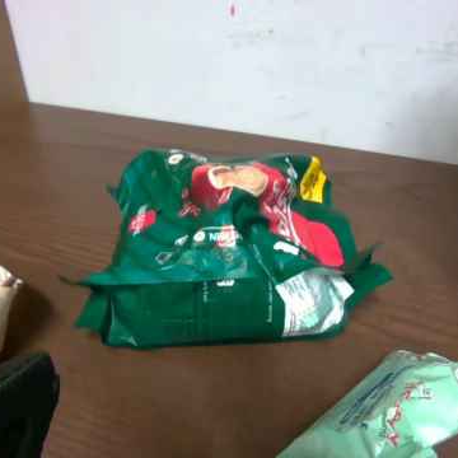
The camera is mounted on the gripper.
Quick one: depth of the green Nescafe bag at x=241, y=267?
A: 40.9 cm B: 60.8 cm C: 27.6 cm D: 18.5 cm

C

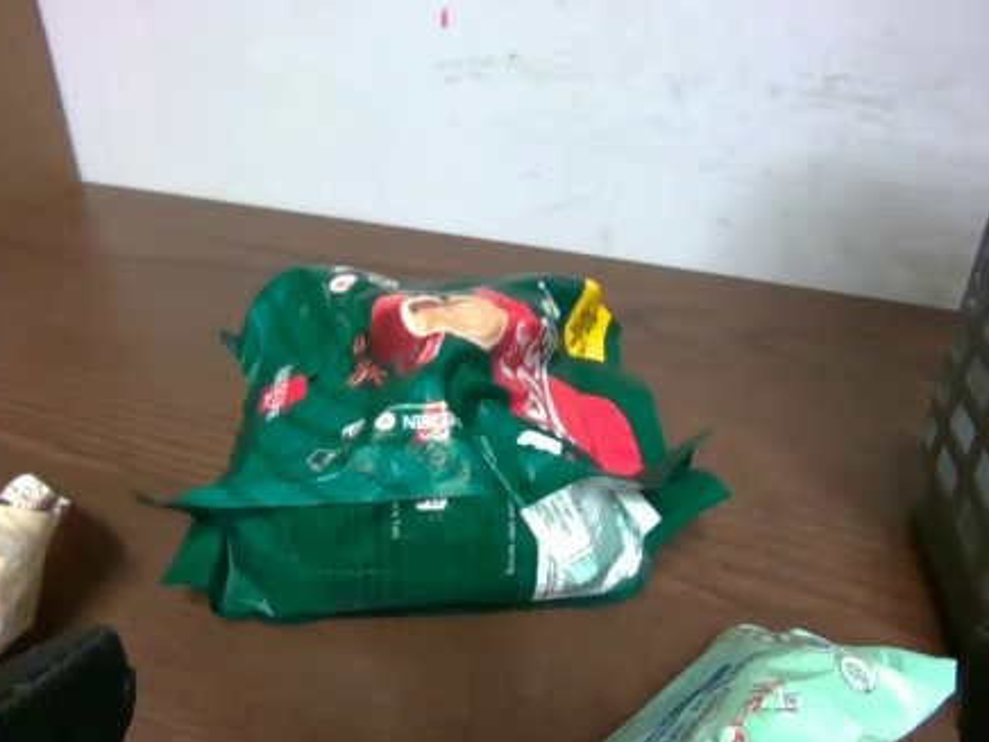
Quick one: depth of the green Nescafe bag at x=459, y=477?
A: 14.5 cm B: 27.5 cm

B

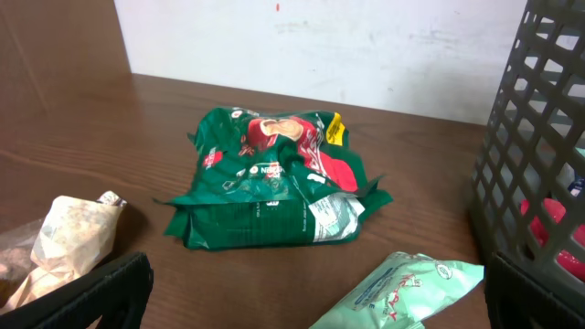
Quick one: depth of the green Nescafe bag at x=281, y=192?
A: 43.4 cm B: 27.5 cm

B

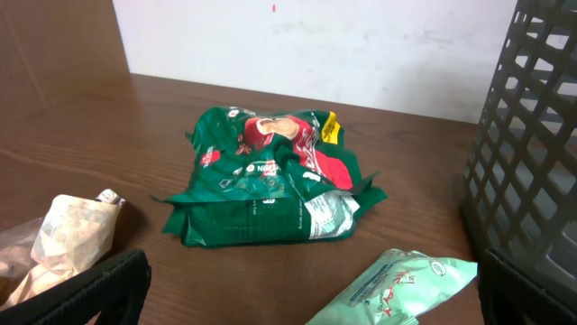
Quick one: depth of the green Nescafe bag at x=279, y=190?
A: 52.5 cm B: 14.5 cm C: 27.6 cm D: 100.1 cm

C

